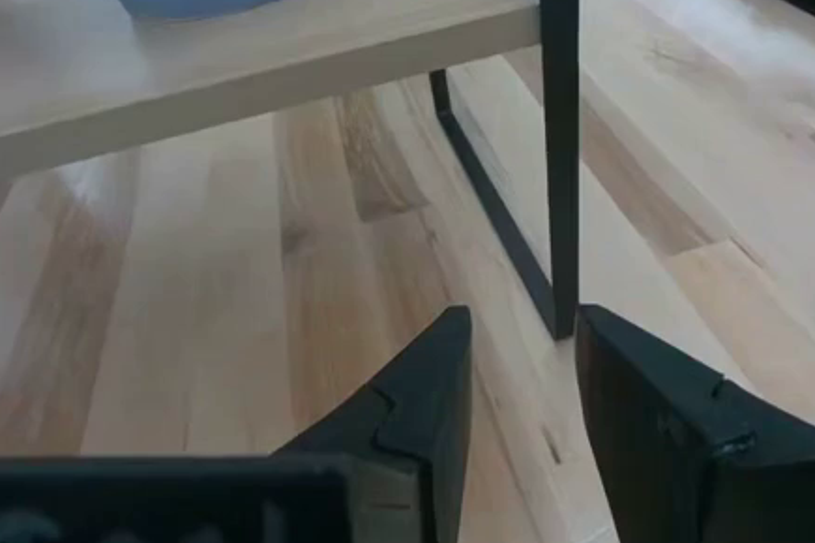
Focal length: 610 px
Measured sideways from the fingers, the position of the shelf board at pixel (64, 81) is 12.0 cm to the left.
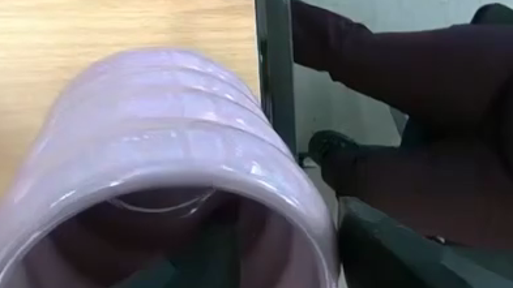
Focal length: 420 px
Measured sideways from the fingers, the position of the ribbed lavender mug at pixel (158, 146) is 2.8 cm to the left.
